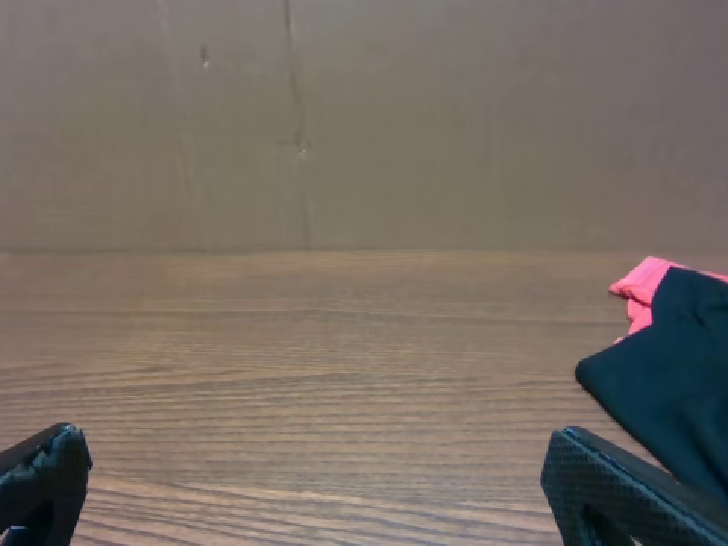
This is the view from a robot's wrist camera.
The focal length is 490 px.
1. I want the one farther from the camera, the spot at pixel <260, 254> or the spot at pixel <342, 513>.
the spot at pixel <260, 254>
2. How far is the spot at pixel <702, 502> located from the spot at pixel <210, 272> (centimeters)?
57 cm
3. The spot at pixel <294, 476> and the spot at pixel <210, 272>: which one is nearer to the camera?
the spot at pixel <294, 476>
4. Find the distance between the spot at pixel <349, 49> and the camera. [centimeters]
53 cm
